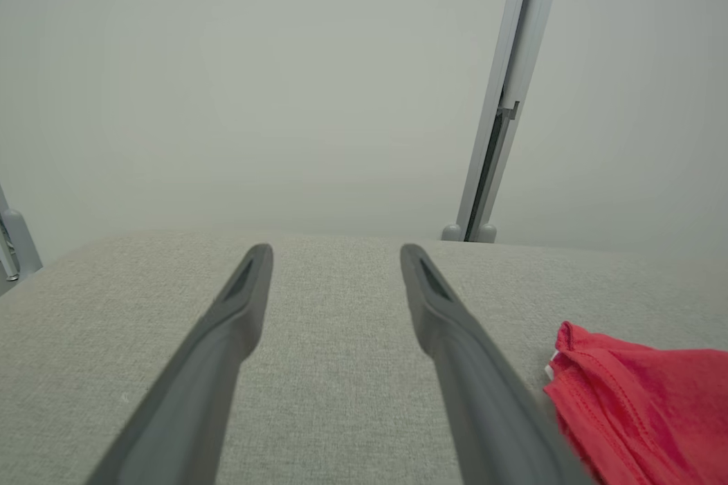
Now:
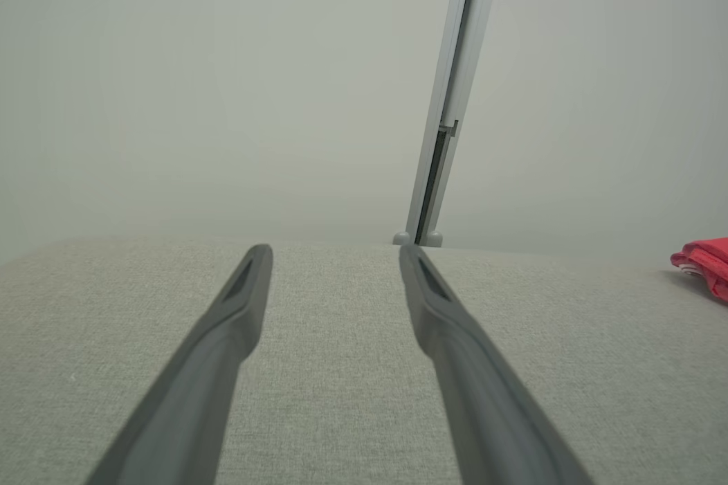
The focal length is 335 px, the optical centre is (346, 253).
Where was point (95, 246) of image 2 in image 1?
[142, 243]
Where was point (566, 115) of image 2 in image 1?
[643, 93]
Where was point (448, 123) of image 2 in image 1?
[507, 105]
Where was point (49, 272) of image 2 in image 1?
[96, 272]
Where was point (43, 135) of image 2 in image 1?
[87, 129]
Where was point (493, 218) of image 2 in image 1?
[553, 210]
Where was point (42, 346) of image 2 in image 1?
[90, 358]
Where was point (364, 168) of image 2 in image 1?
[413, 156]
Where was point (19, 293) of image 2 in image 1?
[65, 295]
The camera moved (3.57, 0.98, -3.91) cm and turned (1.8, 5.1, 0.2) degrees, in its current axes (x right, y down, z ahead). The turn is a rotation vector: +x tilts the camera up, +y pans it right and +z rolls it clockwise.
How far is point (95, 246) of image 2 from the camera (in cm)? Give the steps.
Match in image 1: (142, 243)
Lens distortion: small
With the camera's turn undone = (142, 243) rotated by (-1.8, -5.1, -0.2) degrees = (99, 254)
Parallax in y = 254 − 246 = 8 px, too small to triangulate
Estimated depth ≈ 41.4 cm
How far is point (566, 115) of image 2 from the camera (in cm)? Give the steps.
Match in image 1: (643, 93)
Lens distortion: too large to triangulate
Estimated depth ≈ 72.3 cm
